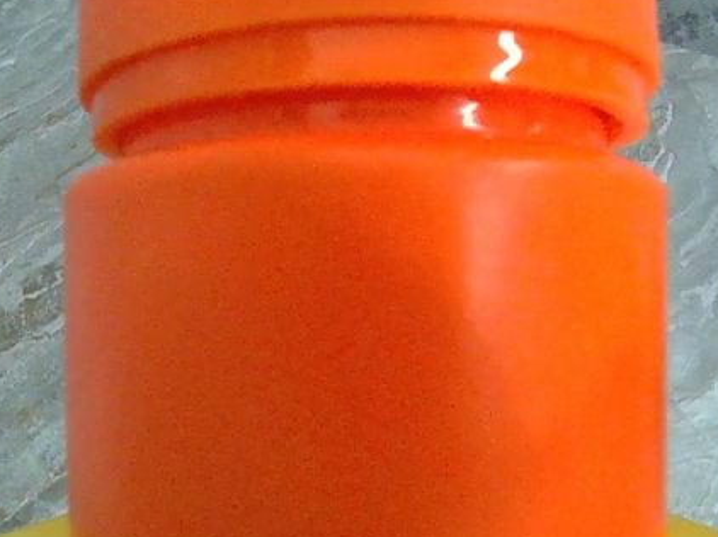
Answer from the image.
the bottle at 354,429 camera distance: 0.046 meters
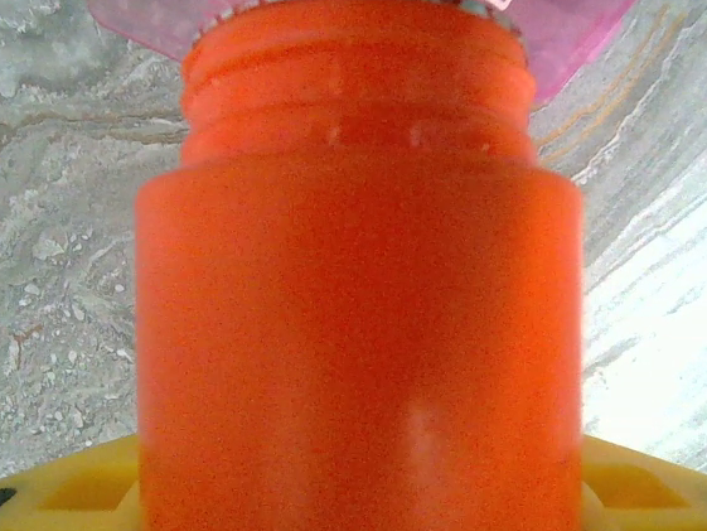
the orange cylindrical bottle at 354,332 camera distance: 0.050 meters
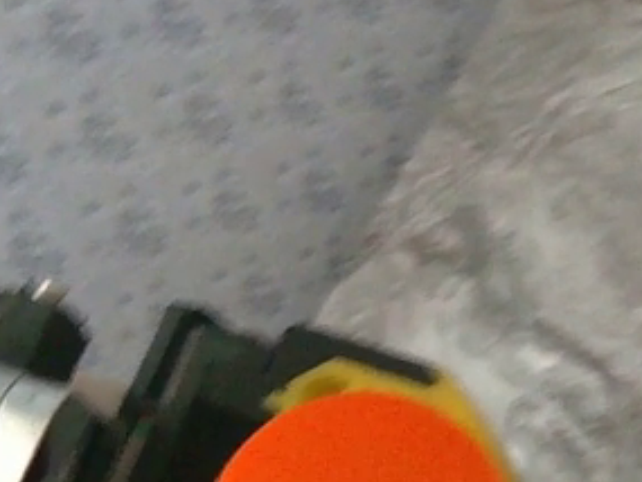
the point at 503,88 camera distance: 0.740 meters
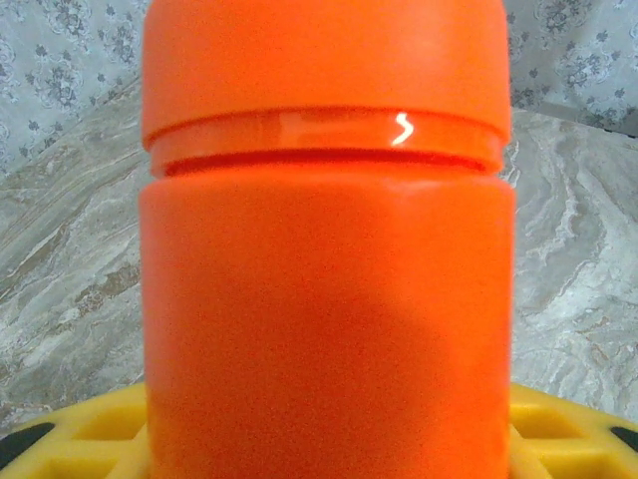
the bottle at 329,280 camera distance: 0.046 meters
